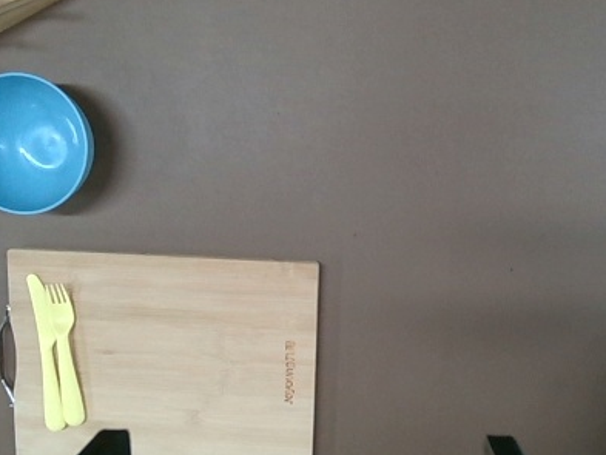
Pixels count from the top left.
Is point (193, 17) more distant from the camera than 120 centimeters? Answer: no
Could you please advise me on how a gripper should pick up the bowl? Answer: Pinch the bowl by its rim, with one finger inside and one outside, and lift it gently while keeping it level.
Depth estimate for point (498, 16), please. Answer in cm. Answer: Looks like 58.4 centimeters.
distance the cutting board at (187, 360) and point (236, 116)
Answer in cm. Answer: Somewhere around 26.2 centimeters.
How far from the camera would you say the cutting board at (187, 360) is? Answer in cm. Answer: Estimated at 64.5 centimeters.
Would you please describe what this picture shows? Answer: A yellow knife and fork lie on a light wooden cutting board with a metal handle, near a blue bowl on a plain brownish-grey surface, with dark gripper tips at the bottom edge.
